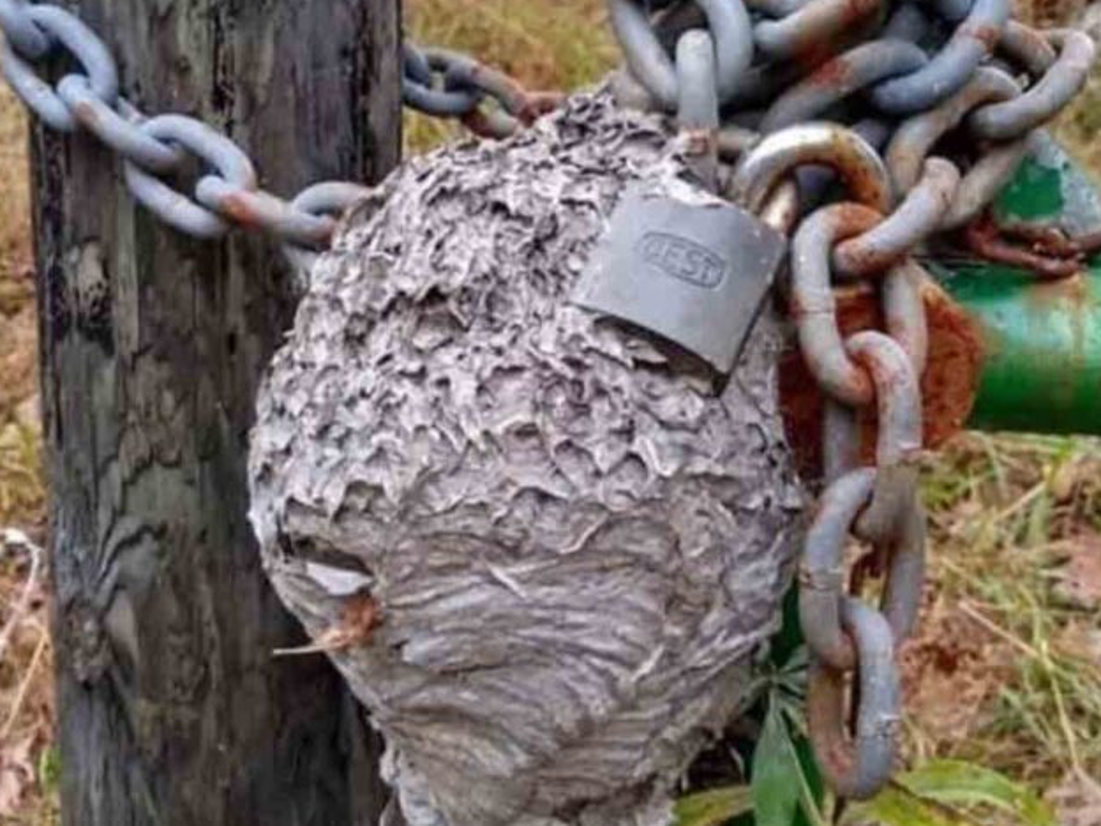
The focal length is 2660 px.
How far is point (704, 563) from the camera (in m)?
0.71
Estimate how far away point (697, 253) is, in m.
0.70
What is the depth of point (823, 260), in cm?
69.0
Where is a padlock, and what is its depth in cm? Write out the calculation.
Location: (683, 270)
Opposite edges: (595, 255), (771, 290)
Size in pixels = √((771 - 595)² + (290 - 255)²) = 179 px
Actual size ≈ 4.7 cm
Depth = focal length × actual size / size in pixels = 2660 × 4.7 / 179 = 69.8 cm
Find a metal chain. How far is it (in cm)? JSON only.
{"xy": [694, 55], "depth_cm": 71.2}
